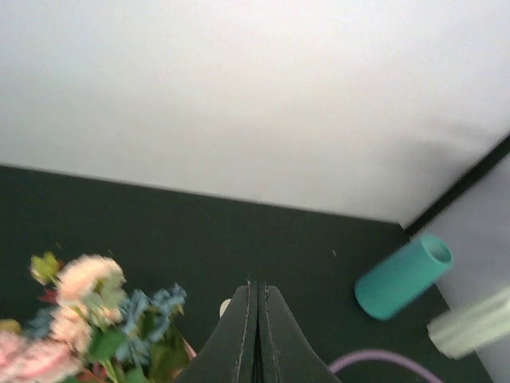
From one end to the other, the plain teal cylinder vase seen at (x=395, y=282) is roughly 21.5 centimeters.
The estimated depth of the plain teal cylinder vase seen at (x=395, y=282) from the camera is 62.4 centimeters.
